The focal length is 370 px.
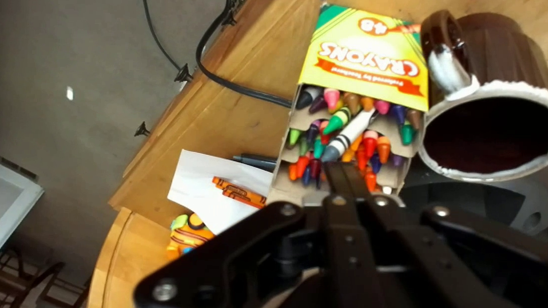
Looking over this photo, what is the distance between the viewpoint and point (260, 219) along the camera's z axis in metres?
0.115

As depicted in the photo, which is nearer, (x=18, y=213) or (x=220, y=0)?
(x=220, y=0)

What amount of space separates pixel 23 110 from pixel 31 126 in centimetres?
14.7

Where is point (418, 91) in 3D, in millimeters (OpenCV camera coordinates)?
(83, -36, 210)

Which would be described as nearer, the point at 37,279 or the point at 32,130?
the point at 32,130

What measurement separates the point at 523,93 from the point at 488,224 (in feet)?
0.316

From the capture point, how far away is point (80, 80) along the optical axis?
5.433 ft

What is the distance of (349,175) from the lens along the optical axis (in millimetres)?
150

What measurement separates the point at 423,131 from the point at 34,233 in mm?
4468

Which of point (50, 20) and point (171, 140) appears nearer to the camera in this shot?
point (171, 140)

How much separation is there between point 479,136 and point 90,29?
150.4 centimetres

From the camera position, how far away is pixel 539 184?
0.273 metres

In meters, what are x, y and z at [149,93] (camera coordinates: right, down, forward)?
(-0.550, -0.267, 1.607)

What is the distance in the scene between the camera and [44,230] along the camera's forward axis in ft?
11.853

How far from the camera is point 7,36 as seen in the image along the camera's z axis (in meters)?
1.541

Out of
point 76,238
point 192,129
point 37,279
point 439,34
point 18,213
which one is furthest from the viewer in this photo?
point 37,279

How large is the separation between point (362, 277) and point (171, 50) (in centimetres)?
141.3

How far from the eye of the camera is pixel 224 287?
0.294 ft

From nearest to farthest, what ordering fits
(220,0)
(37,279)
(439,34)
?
(439,34) < (220,0) < (37,279)

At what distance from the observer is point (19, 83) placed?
1.790 meters

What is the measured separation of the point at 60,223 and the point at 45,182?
787 millimetres

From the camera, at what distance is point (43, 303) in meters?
4.499

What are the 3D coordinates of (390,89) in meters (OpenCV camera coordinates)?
(0.066, -0.037, 0.207)
